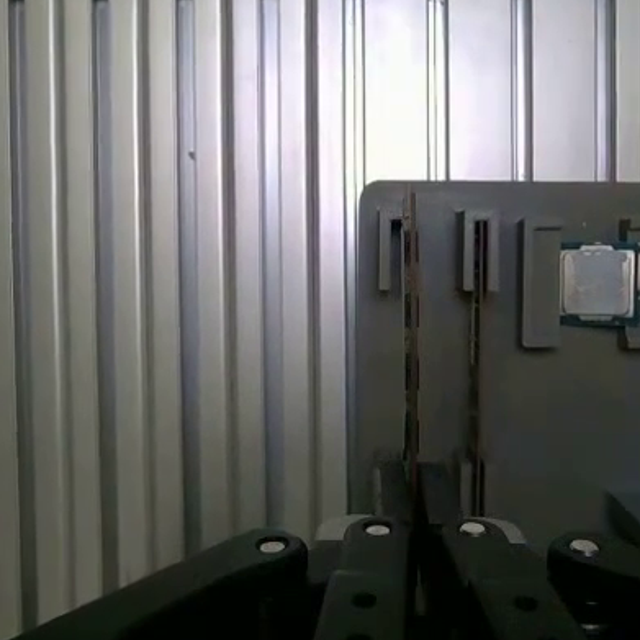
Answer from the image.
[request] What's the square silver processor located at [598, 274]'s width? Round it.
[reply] about 0.03 m
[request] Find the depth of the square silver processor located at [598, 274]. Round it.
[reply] about 0.29 m
